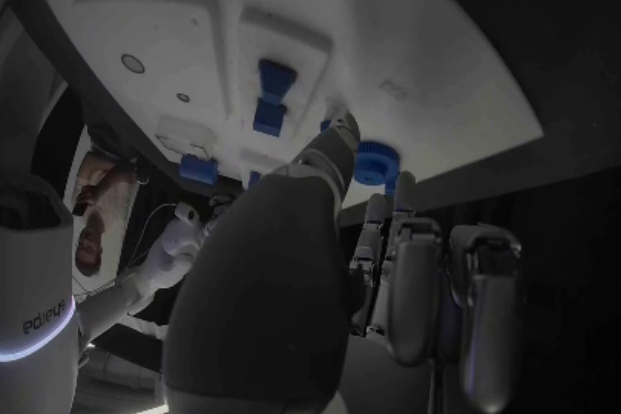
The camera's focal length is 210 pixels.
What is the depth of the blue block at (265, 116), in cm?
15.4
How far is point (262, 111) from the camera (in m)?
0.149
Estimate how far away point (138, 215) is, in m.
1.302
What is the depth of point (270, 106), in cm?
15.1
